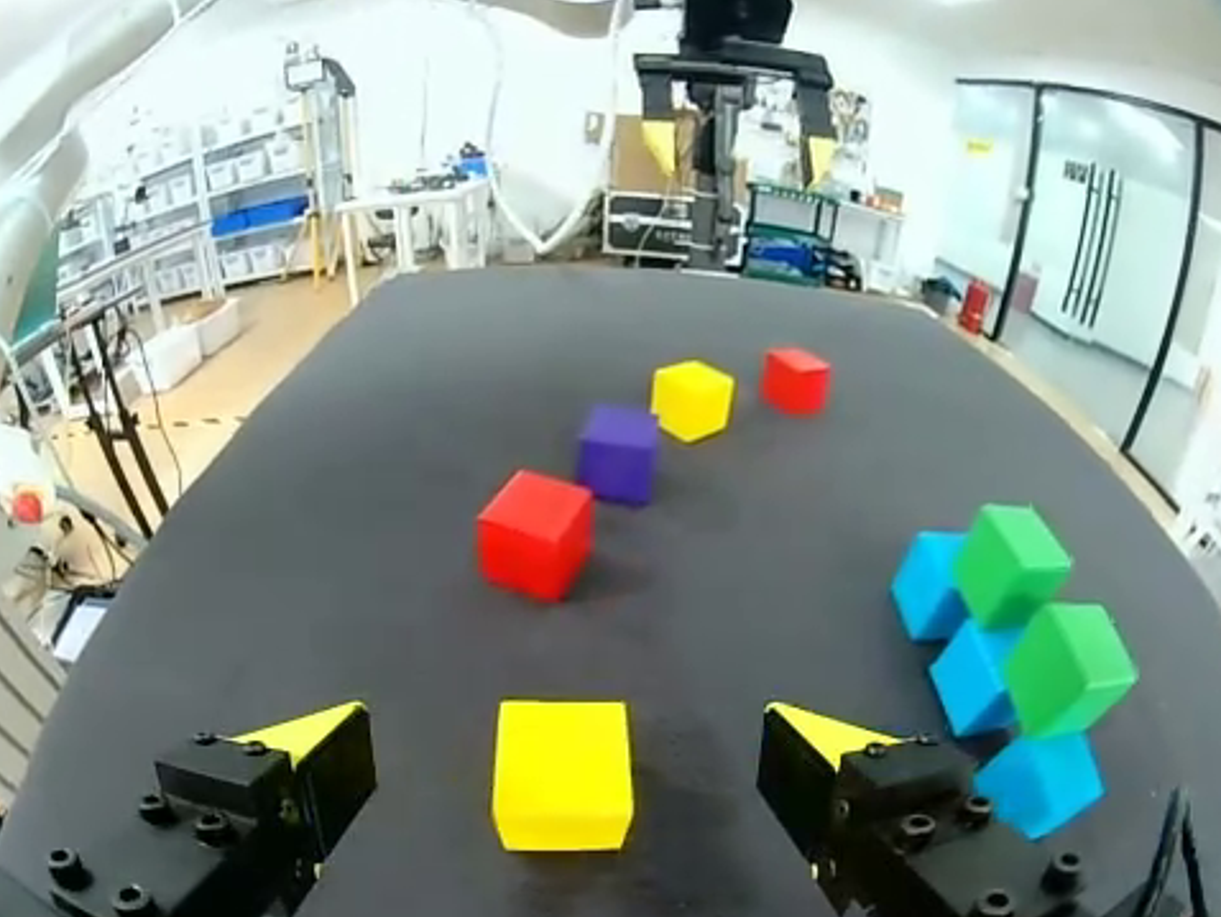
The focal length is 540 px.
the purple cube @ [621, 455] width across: 3.1 cm.
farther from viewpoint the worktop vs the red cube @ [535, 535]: The worktop.
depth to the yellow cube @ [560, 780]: 10.7 cm.
